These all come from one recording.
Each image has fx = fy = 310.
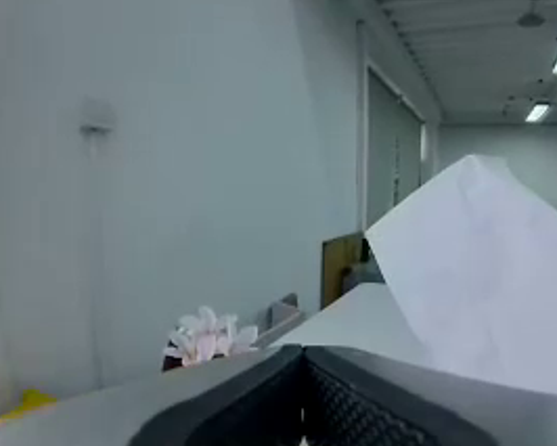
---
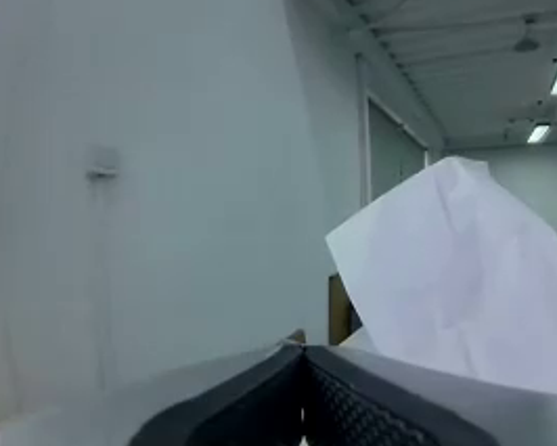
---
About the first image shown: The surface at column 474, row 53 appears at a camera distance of 2.79 m.
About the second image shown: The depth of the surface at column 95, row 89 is 0.78 m.
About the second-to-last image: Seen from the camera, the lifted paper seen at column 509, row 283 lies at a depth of 0.25 m.
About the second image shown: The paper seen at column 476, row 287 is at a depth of 0.23 m.
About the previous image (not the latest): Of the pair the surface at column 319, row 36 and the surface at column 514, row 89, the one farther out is the surface at column 514, row 89.
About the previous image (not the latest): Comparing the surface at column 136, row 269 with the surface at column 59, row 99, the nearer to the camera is the surface at column 59, row 99.
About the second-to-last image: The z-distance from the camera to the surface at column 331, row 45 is 1.85 m.
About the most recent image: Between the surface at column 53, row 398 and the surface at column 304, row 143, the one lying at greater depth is the surface at column 304, row 143.
